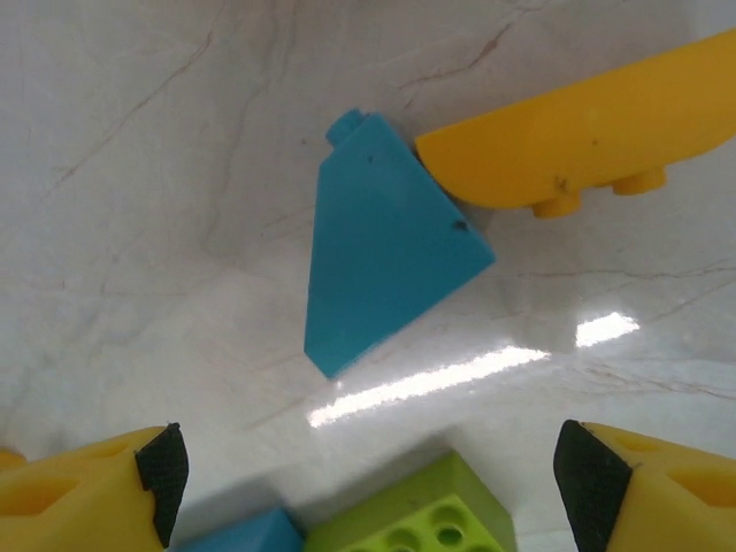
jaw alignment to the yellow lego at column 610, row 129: 43 mm to the right; 61 mm up
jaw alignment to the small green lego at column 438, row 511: 20 mm to the right; 42 mm down
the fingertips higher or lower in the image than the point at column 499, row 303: lower
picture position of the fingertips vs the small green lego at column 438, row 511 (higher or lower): higher
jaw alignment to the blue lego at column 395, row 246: 5 mm to the right; 37 mm up
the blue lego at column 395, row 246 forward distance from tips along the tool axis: 19 mm
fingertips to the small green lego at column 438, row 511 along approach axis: 16 mm
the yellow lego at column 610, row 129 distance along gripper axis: 17 mm
